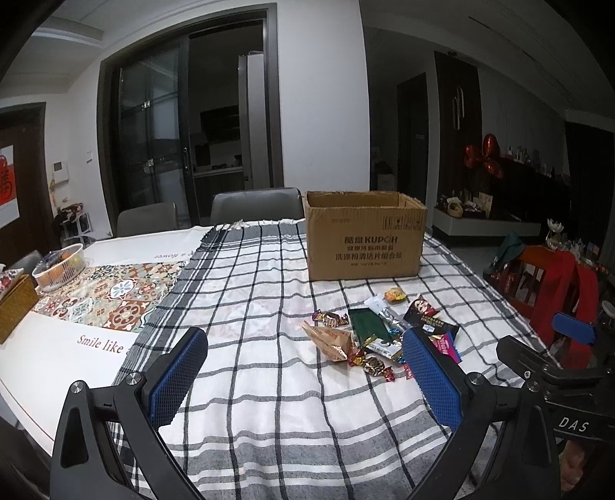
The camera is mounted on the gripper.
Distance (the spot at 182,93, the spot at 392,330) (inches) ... 75.3
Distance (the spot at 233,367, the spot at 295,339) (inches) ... 3.9
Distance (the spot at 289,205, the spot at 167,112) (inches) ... 55.3
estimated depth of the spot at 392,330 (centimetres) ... 32.0
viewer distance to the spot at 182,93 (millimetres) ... 1229
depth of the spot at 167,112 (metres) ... 1.299
